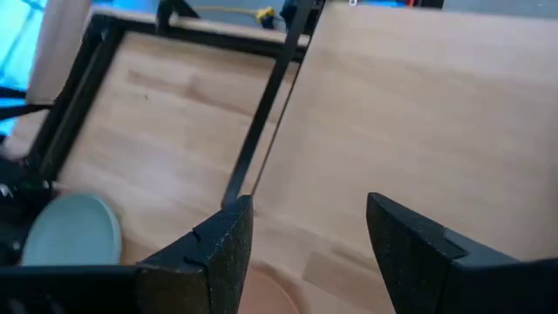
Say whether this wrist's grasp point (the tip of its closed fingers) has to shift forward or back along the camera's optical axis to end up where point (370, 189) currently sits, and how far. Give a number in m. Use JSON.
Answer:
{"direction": "forward", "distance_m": 0.096}

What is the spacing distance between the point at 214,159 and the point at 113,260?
211 mm

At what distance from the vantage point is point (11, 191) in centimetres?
46.5

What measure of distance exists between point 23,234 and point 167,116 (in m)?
0.321

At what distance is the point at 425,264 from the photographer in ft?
0.224

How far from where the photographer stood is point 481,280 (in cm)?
5.2

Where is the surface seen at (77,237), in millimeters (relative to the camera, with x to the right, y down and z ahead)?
(-340, 131, 459)

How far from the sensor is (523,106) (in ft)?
0.613

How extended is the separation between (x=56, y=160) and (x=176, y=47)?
295mm

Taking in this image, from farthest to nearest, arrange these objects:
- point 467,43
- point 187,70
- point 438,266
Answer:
point 187,70, point 467,43, point 438,266

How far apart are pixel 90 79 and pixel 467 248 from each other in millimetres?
628

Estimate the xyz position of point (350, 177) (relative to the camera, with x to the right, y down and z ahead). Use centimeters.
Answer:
(4.9, 1.5, 21.1)

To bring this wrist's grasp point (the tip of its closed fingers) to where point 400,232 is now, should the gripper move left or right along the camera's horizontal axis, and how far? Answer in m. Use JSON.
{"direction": "right", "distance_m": 0.022}

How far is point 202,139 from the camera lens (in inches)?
17.04

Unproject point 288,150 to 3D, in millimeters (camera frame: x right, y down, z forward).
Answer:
(3, -6, 230)

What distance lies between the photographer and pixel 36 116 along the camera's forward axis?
0.549m

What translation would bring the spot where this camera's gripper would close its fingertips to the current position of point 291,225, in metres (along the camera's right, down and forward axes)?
(-0.005, 0.033, 0.107)

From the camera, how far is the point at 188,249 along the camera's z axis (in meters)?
0.063

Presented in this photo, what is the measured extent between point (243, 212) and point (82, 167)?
0.533m

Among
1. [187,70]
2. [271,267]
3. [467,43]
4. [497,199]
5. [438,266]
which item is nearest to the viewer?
[438,266]

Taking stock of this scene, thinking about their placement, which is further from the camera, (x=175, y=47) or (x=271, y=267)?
(x=175, y=47)

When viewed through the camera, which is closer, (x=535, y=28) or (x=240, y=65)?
(x=535, y=28)

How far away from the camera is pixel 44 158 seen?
0.502m

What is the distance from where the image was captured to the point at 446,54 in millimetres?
209

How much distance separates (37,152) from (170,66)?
29.0cm

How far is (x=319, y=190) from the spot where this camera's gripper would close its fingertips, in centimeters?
10.8

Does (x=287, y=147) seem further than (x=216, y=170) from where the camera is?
No
